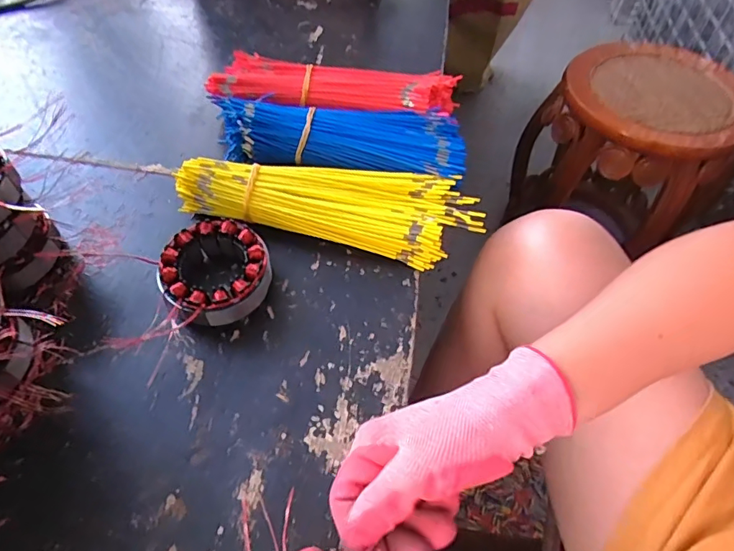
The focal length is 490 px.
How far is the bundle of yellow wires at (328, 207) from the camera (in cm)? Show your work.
Opposite edges: (177, 195), (485, 228)
Real span: about 28.4 cm
Span in the image = sqrt((485 - 177)^2 + (228 - 195)^2) = 310 px
Depth = focal length * real span / span in the image = 490 * 28.4 / 310 = 44.9 cm
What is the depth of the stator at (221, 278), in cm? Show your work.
Opposite edges: (156, 273), (273, 273)
Real span: about 9.7 cm
Span in the image = 273 - 156 = 117 px
Depth = focal length * real span / span in the image = 490 * 9.7 / 117 = 40.6 cm
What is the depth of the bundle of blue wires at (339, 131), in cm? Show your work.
Opposite edges: (223, 129), (465, 147)
Real span: about 24.4 cm
Span in the image = sqrt((465 - 223)^2 + (147 - 129)^2) = 243 px
Depth = focal length * real span / span in the image = 490 * 24.4 / 243 = 49.2 cm
